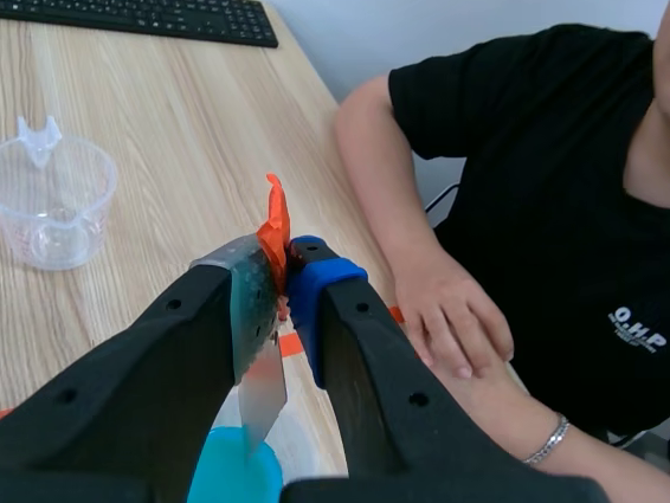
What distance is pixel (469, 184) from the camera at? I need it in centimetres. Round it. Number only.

60

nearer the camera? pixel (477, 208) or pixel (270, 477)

pixel (270, 477)

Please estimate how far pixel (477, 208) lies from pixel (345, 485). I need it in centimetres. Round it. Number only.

57

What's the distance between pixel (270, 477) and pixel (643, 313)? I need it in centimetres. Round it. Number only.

40

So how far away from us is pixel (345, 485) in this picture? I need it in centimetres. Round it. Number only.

4

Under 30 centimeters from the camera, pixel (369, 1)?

no

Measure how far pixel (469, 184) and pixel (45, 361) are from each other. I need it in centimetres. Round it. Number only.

50

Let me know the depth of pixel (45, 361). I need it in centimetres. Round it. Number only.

35

